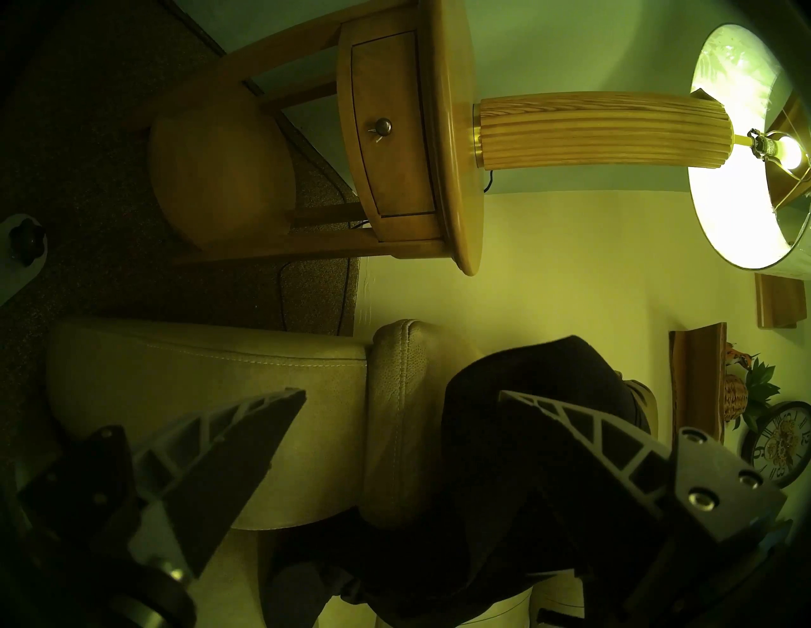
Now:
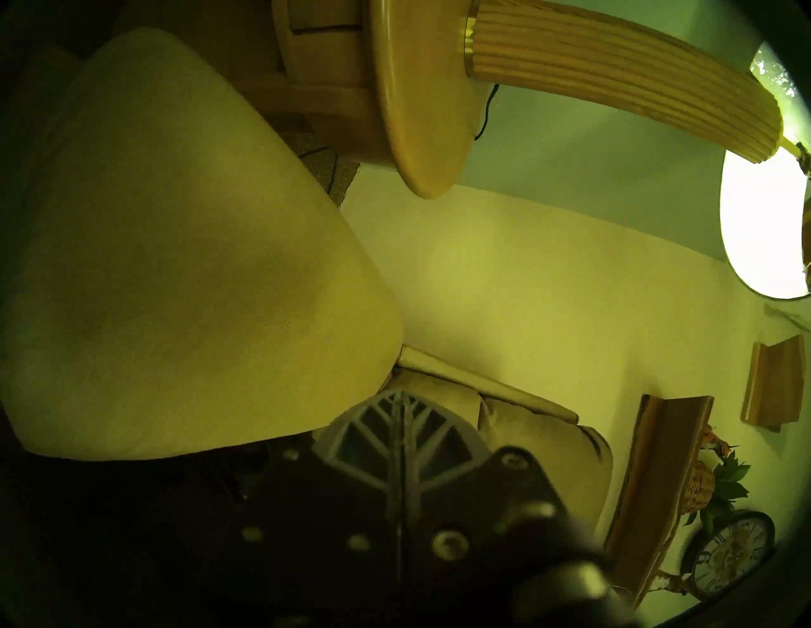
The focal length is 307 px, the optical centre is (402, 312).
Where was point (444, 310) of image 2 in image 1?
[482, 310]
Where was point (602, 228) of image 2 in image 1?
[594, 197]
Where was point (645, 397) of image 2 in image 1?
[671, 333]
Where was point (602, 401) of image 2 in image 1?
[636, 347]
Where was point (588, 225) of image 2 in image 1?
[582, 198]
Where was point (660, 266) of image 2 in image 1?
[654, 216]
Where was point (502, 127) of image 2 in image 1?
hidden
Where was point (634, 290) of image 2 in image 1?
[637, 244]
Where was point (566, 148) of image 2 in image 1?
hidden
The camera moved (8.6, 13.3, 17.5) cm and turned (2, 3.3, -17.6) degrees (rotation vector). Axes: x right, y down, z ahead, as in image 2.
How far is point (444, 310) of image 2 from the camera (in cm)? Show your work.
In image 1: (482, 310)
Lens distortion: small
Corrected for the turn = (482, 310) rotated by (-2, -3.3, 17.6) degrees = (459, 342)
Parallax in y = 342 - 310 = 32 px
Pixels from centre = 342 - 312 = 30 px
Depth = (focal length * move down - pixels from centre * move ahead) / parallax = (307 * 13.3 - 30 * 17.5) / 32 = (4083.1 - 525) / 32 = 3558.1 / 32 = 111.2 cm
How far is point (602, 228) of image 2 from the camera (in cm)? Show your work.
In image 1: (594, 197)
Lens distortion: too large to triangulate
Depth ≈ 109.9 cm
